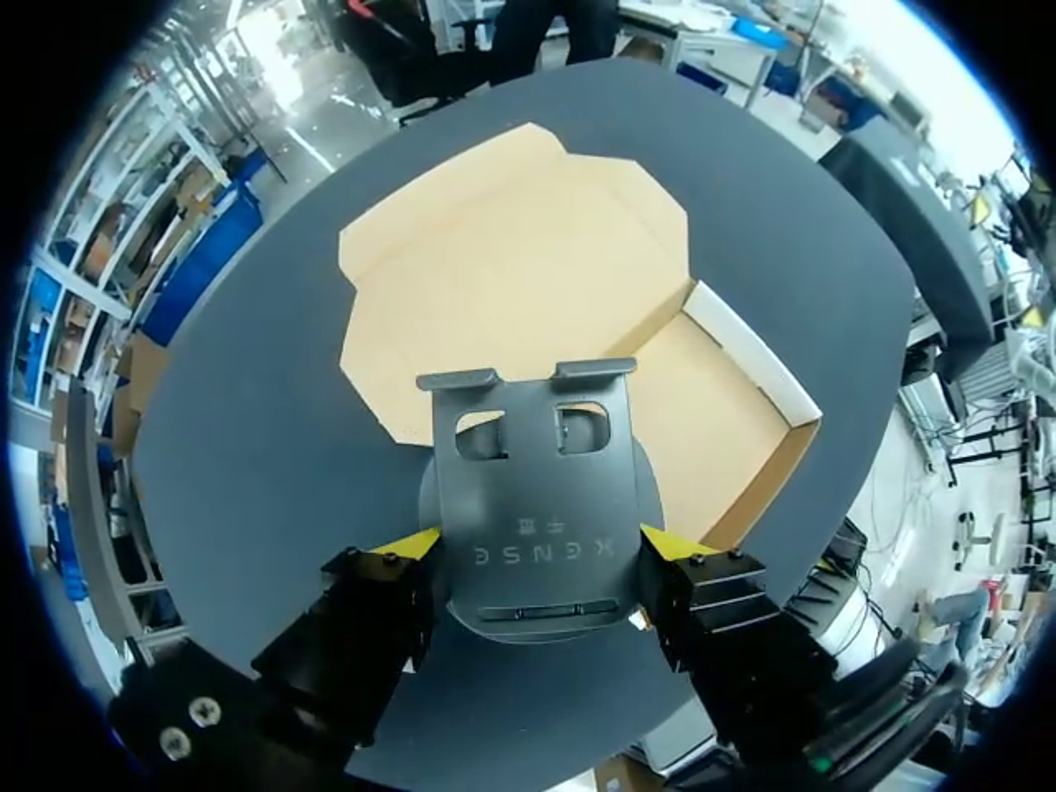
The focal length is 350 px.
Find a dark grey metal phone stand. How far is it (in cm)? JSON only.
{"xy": [537, 497], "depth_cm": 10.1}
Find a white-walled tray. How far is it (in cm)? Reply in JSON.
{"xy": [751, 347], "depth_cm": 22.7}
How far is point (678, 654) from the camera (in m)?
0.064
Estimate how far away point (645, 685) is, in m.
0.202
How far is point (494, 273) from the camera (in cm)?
21.0
